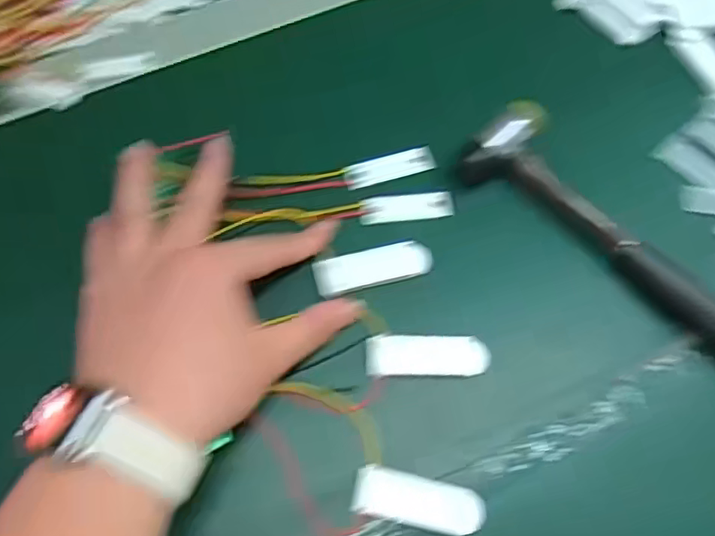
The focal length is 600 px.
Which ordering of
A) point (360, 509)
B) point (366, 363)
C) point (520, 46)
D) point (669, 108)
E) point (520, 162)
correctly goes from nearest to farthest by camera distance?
point (360, 509) < point (366, 363) < point (520, 162) < point (669, 108) < point (520, 46)

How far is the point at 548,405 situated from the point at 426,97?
314 millimetres

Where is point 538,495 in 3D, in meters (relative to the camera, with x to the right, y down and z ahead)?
(0.096, 0.121, 0.317)

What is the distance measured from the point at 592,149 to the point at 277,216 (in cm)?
27.6

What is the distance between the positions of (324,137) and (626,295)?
296 millimetres

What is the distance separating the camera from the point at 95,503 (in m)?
0.22

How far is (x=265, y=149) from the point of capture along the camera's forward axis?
51.5 centimetres

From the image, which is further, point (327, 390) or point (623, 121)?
point (623, 121)

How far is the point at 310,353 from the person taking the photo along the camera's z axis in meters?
0.31

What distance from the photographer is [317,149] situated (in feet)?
1.73

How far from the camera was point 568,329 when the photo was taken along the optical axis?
33.6 cm

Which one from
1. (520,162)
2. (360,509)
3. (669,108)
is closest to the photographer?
(360,509)

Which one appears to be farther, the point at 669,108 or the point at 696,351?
the point at 669,108

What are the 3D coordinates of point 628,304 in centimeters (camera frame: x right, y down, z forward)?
(15.0, 2.0, 33.2)

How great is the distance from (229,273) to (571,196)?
19.9 cm

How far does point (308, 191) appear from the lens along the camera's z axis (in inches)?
13.98

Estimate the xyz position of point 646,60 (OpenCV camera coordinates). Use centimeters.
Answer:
(21.5, -15.4, 44.5)

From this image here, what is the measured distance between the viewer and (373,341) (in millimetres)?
315

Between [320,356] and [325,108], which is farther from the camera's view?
[325,108]

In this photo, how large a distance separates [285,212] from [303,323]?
7.2cm

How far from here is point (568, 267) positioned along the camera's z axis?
341mm

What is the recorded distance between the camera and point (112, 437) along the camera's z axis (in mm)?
225

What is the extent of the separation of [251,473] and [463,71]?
1.249 feet
